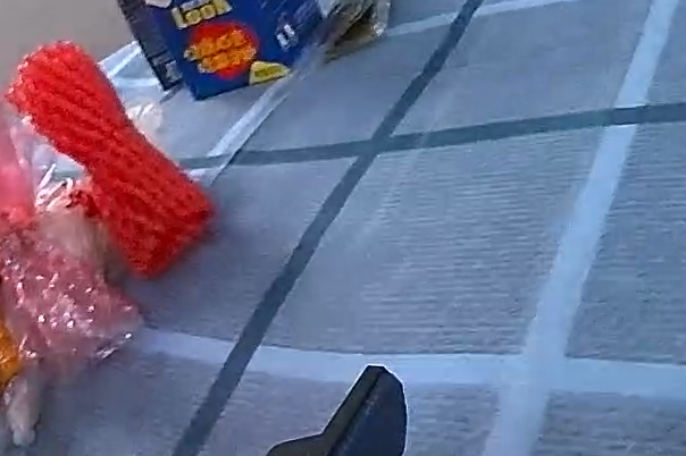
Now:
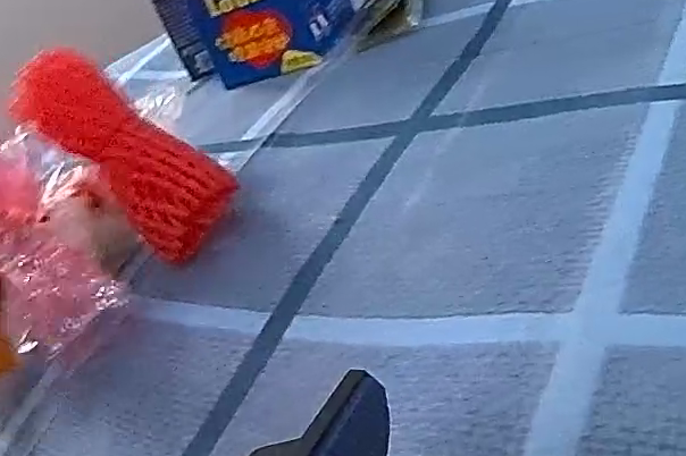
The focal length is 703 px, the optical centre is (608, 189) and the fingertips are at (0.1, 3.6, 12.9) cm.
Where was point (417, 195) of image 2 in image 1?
[376, 222]
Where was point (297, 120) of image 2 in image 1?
[262, 137]
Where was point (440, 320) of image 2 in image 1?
[394, 357]
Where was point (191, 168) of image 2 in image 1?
[168, 182]
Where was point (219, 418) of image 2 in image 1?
[188, 450]
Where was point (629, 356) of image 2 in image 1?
[573, 403]
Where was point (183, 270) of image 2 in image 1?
[154, 293]
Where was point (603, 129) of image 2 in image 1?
[558, 155]
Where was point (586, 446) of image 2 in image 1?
out of view
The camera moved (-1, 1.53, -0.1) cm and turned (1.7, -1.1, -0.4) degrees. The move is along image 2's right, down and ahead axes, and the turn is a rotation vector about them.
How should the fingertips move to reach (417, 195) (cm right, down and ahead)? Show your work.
Match in image 1: (376, 222)
Lens distortion: small
Corrected for the turn = (376, 222) rotated by (-1.7, 1.1, 0.4) degrees = (390, 241)
Shift in y = 241 - 195 = 46 px
Pixels from centre = 241 - 189 = 52 px
Depth = (focal length * move down - pixels from centre * move ahead) / shift = (703 * 1.53 - 52 * (-0.1)) / 46 = (1075.59 - (-5.2)) / 46 = 1080.79 / 46 = 23.5 cm
Right of the camera ~ -6.5 cm
Down from the camera ~ 0.2 cm
From the fingertips = (right, down, depth) - fingertips = (-6.5, 0.2, 23.5) - (0.1, 3.6, 12.9) = (-6.6, -3.4, 10.6) cm
Between the fingers? no
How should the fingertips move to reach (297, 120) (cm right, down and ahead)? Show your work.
Match in image 1: (262, 137)
Lens distortion: large, but it has little effect on this depth
Corrected for the turn = (262, 137) rotated by (-1.7, 1.1, 0.4) degrees = (280, 156)
Shift in y = 156 - 120 = 36 px
Pixels from centre = 156 - 189 = -33 px
Depth = (focal length * move down - pixels from centre * move ahead) / shift = (703 * 1.53 - (-33) * (-0.1)) / 36 = (1075.59 - 3.3) / 36 = 1072.29 / 36 = 29.8 cm
Right of the camera ~ -14.2 cm
Down from the camera ~ -3.2 cm
From the fingertips = (right, down, depth) - fingertips = (-14.2, -3.2, 29.8) - (0.1, 3.6, 12.9) = (-14.3, -6.8, 16.9) cm
Between the fingers? no
